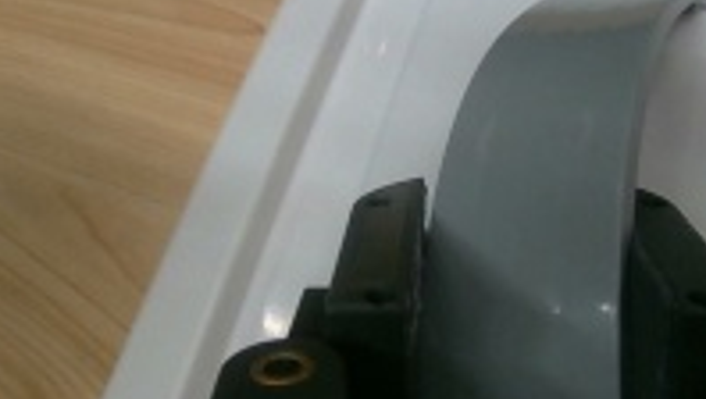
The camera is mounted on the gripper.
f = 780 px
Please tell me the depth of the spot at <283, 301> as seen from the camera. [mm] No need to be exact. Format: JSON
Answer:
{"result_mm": 162}
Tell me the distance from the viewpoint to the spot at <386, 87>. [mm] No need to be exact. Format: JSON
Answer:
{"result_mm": 180}
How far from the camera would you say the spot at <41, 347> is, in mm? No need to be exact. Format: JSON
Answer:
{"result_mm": 176}
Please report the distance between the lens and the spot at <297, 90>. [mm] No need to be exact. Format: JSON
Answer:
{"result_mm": 177}
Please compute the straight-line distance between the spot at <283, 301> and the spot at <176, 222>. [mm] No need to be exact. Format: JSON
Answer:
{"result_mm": 35}
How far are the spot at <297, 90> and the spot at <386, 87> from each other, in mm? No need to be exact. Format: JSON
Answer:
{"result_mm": 20}
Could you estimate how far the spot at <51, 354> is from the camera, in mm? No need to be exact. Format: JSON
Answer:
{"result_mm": 174}
